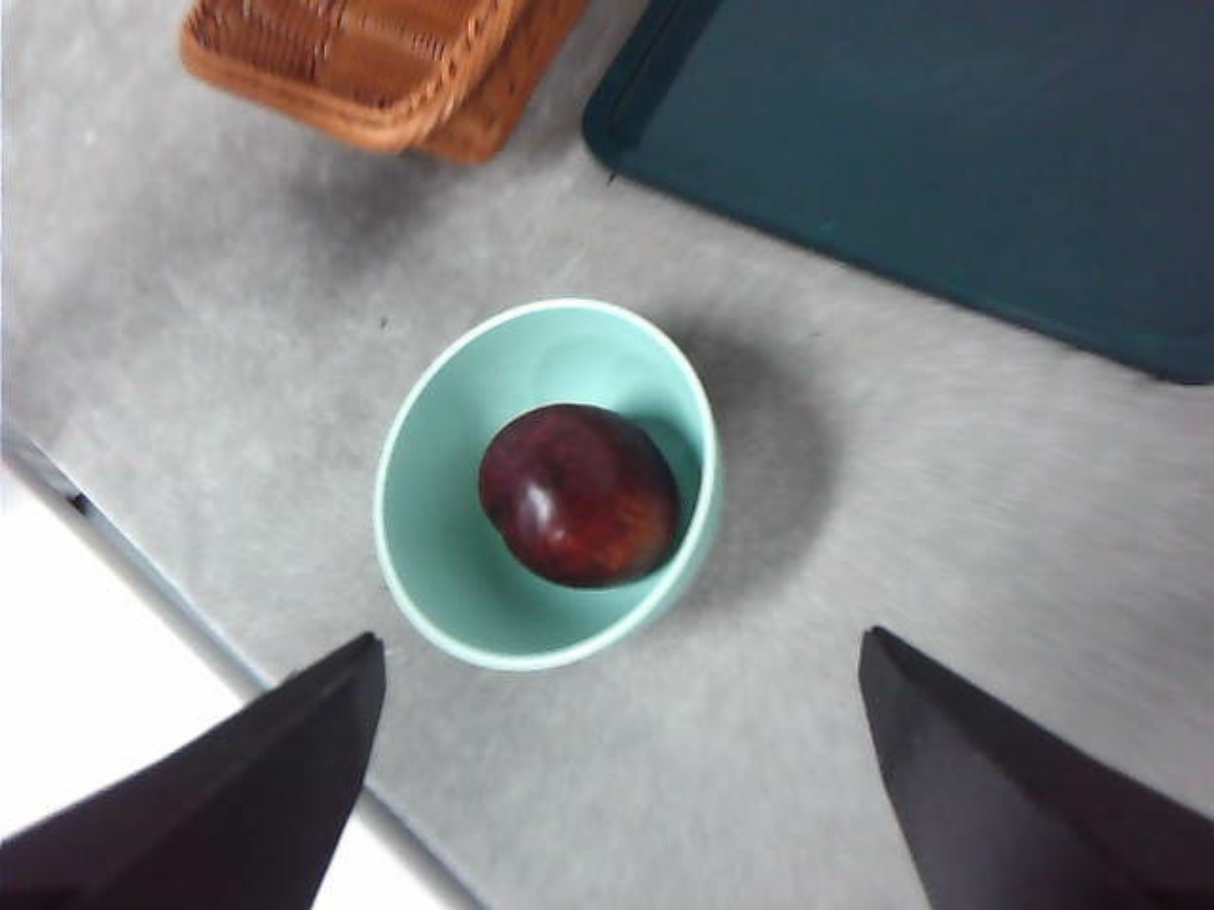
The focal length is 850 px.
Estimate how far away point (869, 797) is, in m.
0.254
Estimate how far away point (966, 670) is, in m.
0.254
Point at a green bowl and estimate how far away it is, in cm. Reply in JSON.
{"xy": [583, 351], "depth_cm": 29.7}
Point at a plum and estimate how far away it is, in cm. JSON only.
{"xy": [579, 493], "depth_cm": 26.1}
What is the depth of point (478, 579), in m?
0.300
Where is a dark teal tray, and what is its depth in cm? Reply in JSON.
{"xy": [1006, 156], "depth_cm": 29.3}
